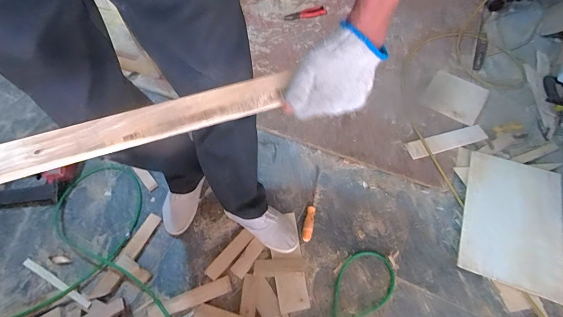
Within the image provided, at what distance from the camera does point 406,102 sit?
3.539 feet

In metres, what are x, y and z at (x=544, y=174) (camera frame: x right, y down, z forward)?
(0.756, 0.046, 0.860)

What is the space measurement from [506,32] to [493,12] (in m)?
0.133

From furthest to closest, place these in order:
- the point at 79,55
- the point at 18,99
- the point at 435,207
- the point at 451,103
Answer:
the point at 18,99 > the point at 451,103 > the point at 435,207 > the point at 79,55

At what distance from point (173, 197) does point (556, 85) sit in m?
1.213

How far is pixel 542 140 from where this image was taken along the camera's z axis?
0.947 metres

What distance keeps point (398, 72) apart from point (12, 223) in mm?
1372

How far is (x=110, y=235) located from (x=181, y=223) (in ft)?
0.720

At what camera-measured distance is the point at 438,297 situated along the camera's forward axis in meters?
0.753

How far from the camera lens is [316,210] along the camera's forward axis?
2.959ft

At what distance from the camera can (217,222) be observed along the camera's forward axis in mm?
900

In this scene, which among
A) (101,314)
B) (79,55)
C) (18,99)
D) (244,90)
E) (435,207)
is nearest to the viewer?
(244,90)

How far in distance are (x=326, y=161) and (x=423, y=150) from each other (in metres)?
0.305

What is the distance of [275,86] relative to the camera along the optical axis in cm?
40.2

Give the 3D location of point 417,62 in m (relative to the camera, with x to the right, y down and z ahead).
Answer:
(0.527, -0.372, 1.174)

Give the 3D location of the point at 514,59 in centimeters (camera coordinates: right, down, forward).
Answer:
(87.9, -37.2, 113.4)

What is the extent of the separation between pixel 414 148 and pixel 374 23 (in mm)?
696

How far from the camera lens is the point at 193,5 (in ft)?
1.464

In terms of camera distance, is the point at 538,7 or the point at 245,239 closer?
the point at 245,239

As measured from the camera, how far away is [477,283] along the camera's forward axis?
75.2 centimetres

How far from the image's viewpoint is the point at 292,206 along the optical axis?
908mm

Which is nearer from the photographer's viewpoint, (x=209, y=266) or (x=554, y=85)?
(x=209, y=266)

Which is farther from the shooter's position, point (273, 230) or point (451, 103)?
point (451, 103)
